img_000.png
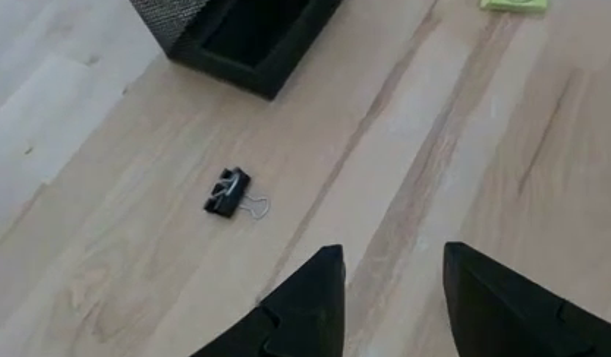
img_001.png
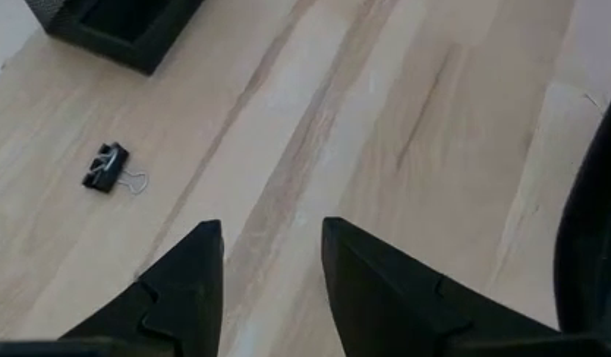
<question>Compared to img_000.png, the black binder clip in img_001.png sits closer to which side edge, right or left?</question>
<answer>left</answer>
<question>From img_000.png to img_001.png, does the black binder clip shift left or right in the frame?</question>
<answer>left</answer>
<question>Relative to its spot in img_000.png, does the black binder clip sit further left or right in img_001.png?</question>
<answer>left</answer>
